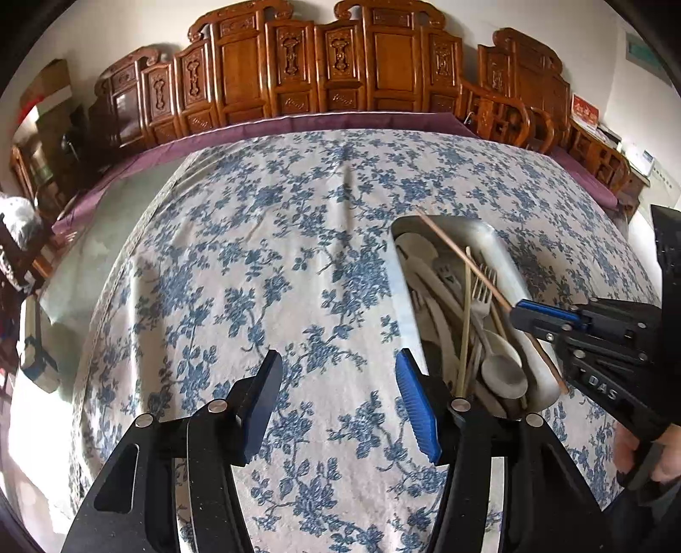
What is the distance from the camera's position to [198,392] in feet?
0.653

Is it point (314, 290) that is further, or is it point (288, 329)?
point (314, 290)

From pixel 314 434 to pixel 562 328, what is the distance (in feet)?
0.650

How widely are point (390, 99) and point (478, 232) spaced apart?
3.560 feet

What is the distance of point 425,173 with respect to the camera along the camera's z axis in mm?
426

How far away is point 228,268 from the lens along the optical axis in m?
0.293

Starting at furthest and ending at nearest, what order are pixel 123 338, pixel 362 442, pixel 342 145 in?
pixel 342 145 → pixel 123 338 → pixel 362 442

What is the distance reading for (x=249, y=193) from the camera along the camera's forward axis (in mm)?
395

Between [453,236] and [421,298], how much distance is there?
9.6cm

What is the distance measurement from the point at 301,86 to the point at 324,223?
102.9 cm

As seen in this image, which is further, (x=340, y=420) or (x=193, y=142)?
(x=193, y=142)

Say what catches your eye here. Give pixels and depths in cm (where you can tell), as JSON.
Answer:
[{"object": "purple cloth", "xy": [298, 123], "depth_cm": 92.5}, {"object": "metal tray", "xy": [486, 243], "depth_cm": 26.2}, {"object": "blue floral tablecloth", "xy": [276, 264], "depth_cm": 29.5}, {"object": "chopstick", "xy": [451, 247]}]

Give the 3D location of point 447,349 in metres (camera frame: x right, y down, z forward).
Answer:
(0.090, 0.061, 0.200)

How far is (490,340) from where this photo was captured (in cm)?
21.2

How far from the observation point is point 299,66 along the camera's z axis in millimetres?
898

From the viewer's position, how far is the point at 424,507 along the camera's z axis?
0.135 m

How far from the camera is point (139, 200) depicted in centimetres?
43.1

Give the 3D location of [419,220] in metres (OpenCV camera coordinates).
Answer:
(0.083, -0.059, 0.263)
